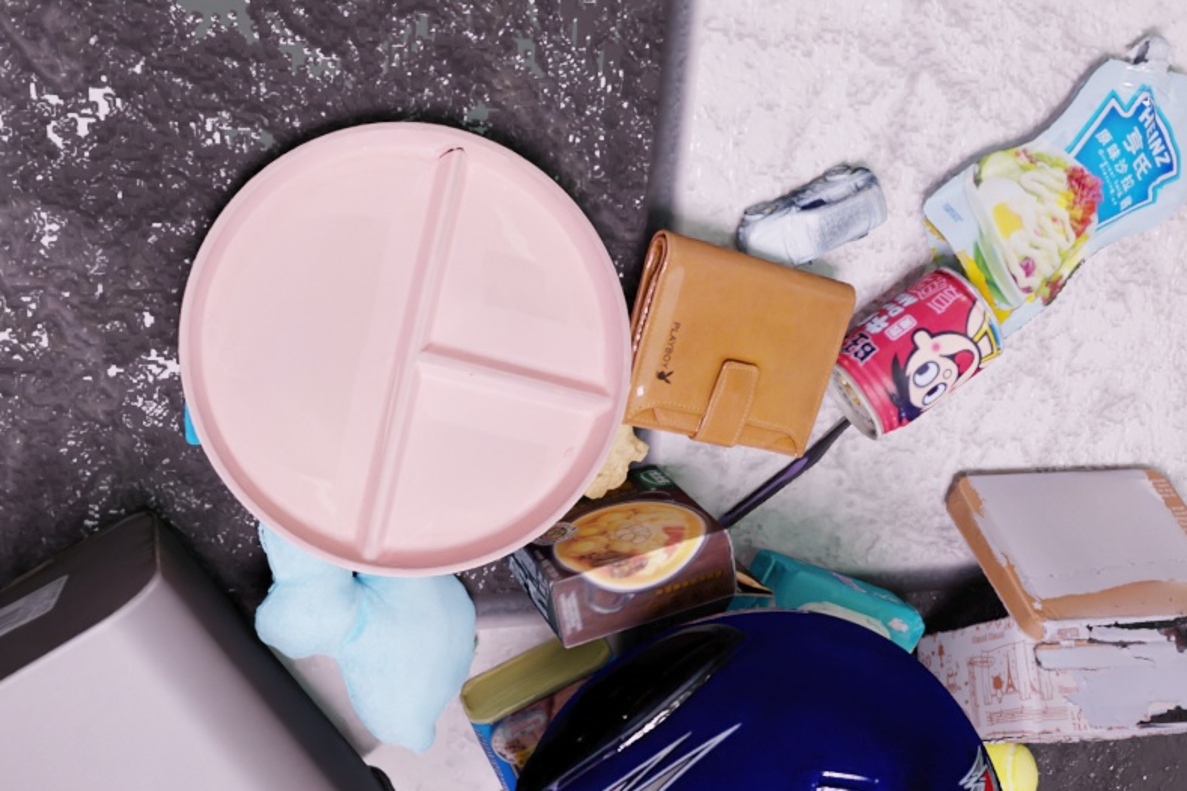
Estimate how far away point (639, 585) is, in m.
0.763
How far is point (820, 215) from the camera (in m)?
0.773
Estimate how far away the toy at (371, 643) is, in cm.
77.6
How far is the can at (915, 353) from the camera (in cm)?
82.7
